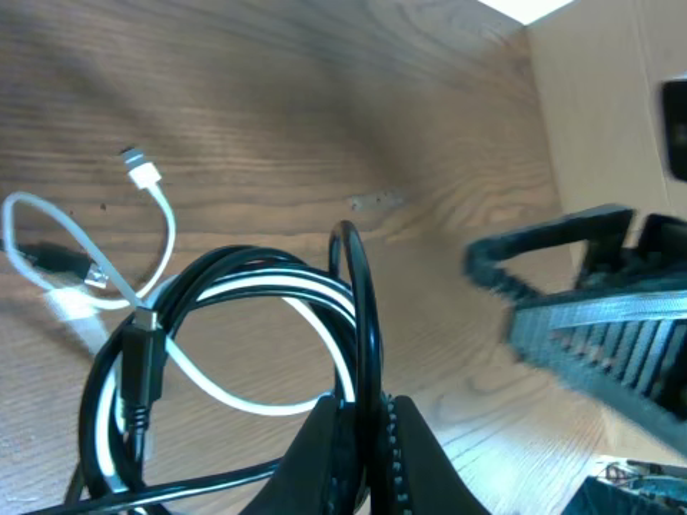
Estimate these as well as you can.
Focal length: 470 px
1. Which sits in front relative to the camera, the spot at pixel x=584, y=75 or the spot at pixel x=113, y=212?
The spot at pixel x=113, y=212 is closer.
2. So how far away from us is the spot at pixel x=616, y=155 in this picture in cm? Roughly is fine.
About 77 cm from the camera.
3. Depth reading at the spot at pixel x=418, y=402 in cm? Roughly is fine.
Roughly 49 cm.
